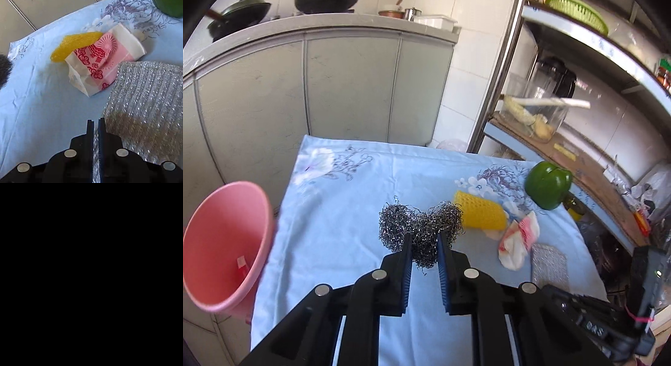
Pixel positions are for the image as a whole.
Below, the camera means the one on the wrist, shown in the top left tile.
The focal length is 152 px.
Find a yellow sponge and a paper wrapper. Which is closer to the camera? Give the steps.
Yellow sponge: at (70, 45), depth: about 22.5 cm
Paper wrapper: at (106, 60), depth: about 16.9 cm
Comparison: 16.9 < 22.5
Answer: paper wrapper
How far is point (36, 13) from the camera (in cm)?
70.3
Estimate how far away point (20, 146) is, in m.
0.183
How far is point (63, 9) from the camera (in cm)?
76.3
